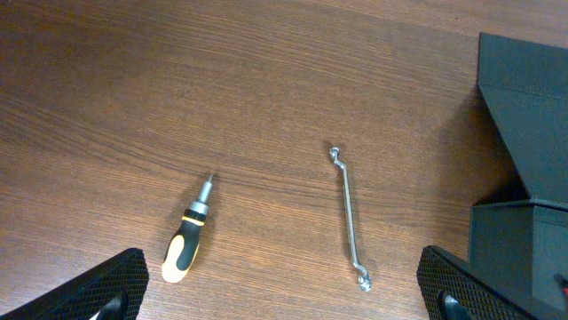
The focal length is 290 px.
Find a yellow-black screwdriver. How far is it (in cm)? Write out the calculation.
Position in the image: (188, 242)
Opposite edges: (169, 281), (211, 177)
Size in the image = sqrt((211 - 169)**2 + (281 - 177)**2) = 112 px
True size ~ 11.7 cm
Distance = focal length * true size / size in the image = 290 * 11.7 / 112 = 30.3 cm
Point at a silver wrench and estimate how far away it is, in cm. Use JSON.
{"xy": [349, 218], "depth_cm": 33.0}
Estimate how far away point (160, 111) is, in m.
0.355
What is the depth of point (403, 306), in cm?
32.2
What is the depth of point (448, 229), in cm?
34.2
